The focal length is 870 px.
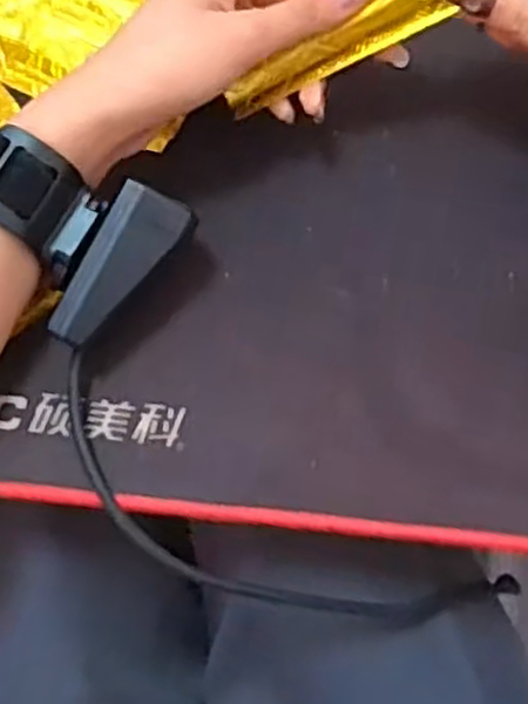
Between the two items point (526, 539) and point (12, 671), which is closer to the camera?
point (526, 539)

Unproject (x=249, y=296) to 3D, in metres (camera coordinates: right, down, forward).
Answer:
(-0.007, -0.025, 0.380)

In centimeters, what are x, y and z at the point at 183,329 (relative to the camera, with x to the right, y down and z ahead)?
(-3.5, -1.1, 37.8)

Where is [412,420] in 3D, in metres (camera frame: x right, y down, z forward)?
(0.060, 0.026, 0.369)

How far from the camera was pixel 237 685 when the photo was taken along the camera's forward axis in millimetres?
448

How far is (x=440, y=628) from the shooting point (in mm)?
429

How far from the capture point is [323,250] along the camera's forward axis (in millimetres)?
385

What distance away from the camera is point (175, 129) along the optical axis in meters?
0.403

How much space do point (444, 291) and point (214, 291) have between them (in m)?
0.099

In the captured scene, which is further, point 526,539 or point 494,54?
point 494,54

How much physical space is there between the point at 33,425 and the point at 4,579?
0.301ft

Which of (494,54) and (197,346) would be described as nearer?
(197,346)

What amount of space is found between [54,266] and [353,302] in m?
0.127

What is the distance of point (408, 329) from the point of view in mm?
377

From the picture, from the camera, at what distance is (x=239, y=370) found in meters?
0.372

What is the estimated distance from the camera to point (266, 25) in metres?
0.341

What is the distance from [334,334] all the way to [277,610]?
0.141m

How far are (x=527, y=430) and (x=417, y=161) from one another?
12.7 cm

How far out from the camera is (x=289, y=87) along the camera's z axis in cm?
37.0

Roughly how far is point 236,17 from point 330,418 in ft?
0.550

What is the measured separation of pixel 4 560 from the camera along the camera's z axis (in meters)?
0.413
